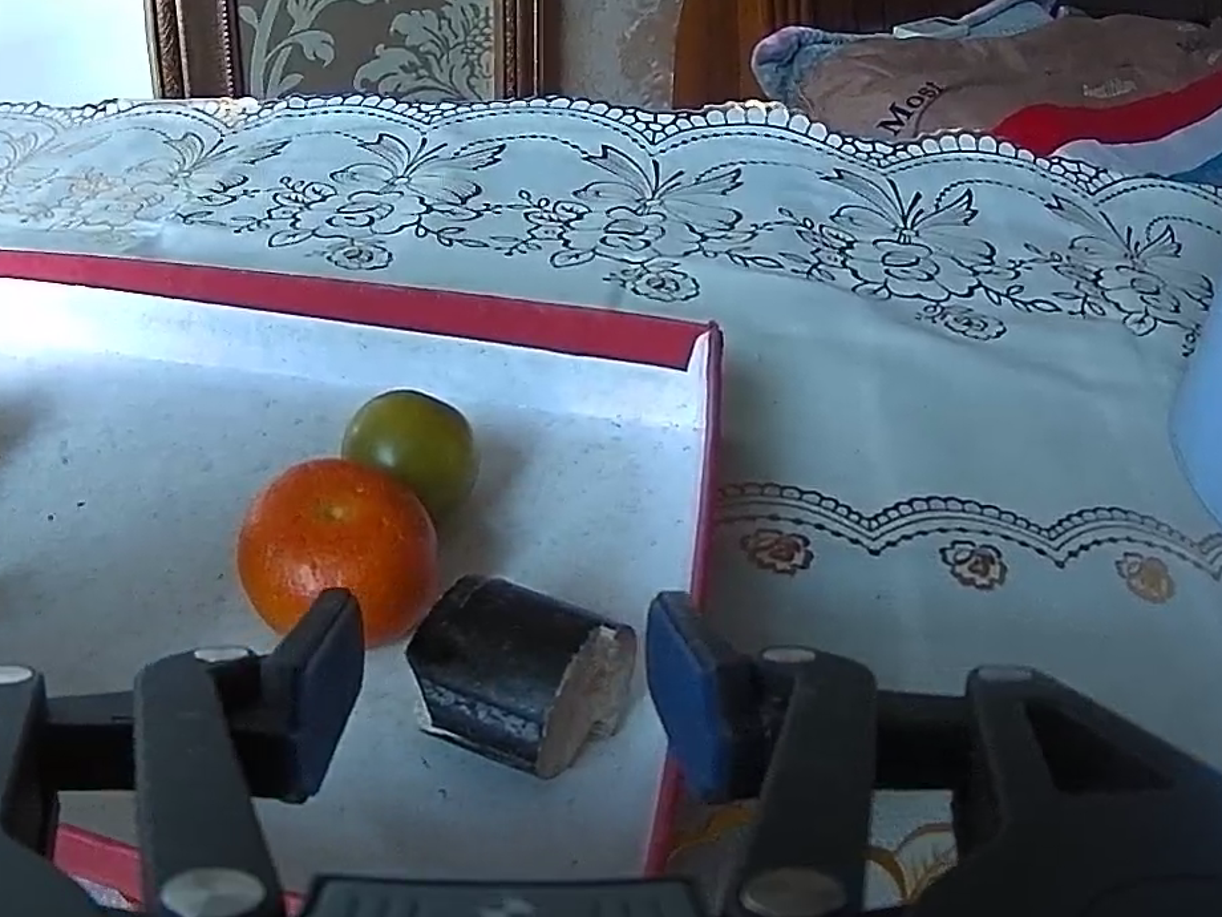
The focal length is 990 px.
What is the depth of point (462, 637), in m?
0.18
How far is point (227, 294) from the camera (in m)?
0.30
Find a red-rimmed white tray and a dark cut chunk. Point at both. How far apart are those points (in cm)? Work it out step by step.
Red-rimmed white tray: at (295, 295), depth: about 30.0 cm
Dark cut chunk: at (521, 691), depth: about 16.9 cm
Offset in the image plane: about 10.4 cm
Depth offset = 30.0 - 16.9 = 13.1 cm
Distance = sqrt(offset in the image plane^2 + depth offset^2) = sqrt(10.4^2 + 13.1^2) = 16.7 cm
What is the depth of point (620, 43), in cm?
113.1
